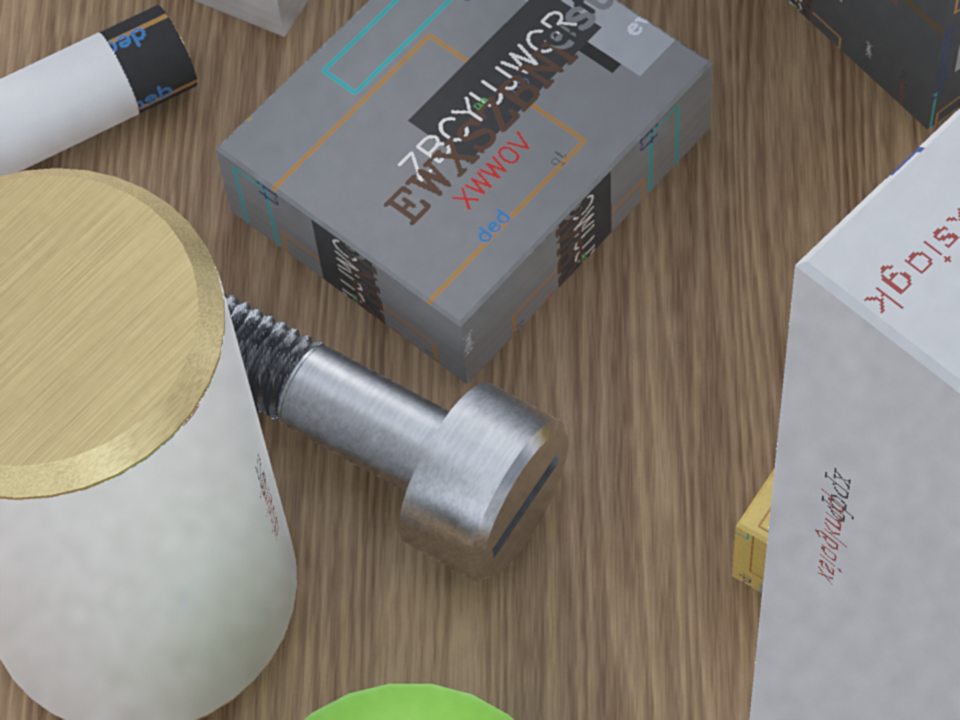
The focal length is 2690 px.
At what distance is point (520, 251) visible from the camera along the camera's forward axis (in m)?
0.579

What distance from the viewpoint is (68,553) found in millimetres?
477

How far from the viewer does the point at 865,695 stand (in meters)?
0.337

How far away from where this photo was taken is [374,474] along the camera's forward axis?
568 millimetres

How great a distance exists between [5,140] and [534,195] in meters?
0.124

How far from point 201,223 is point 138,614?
13.9 centimetres

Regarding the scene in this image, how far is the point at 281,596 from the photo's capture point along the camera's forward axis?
1.816ft

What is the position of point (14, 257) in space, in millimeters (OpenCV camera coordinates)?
(-82, -18, 475)

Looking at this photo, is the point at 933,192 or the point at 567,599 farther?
the point at 567,599

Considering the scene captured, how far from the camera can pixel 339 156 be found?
593 millimetres

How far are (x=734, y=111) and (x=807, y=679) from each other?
0.968ft

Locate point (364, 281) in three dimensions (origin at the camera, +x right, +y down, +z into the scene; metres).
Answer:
(-0.025, -0.017, 0.593)

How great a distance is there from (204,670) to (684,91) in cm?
16.8

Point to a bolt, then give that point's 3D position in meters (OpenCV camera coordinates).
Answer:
(414,444), at (-0.014, 0.018, 0.558)

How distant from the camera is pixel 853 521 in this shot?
0.302m

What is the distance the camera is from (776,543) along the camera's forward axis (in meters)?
0.324

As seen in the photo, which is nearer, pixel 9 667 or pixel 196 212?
pixel 9 667

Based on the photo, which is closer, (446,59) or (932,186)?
(932,186)
